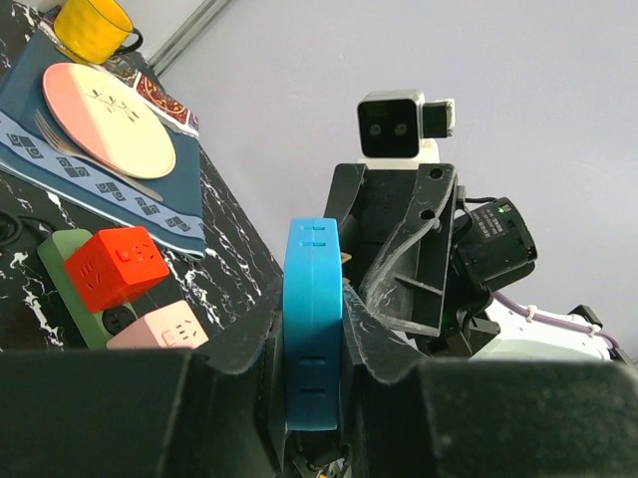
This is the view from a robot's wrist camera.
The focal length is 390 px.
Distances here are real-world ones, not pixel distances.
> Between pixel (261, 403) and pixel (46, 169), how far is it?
I'd say 50.9 cm.
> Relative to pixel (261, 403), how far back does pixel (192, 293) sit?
47.8 cm.
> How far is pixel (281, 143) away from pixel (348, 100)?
Best guess: 16.3 cm.
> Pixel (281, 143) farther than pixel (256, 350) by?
Looks like 72.8 cm.
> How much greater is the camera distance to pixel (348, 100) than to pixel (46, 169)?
About 30.5 cm further away.
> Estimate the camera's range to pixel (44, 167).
Depth: 45.3 cm.
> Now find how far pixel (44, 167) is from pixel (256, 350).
Roughly 49.7 cm in a straight line.
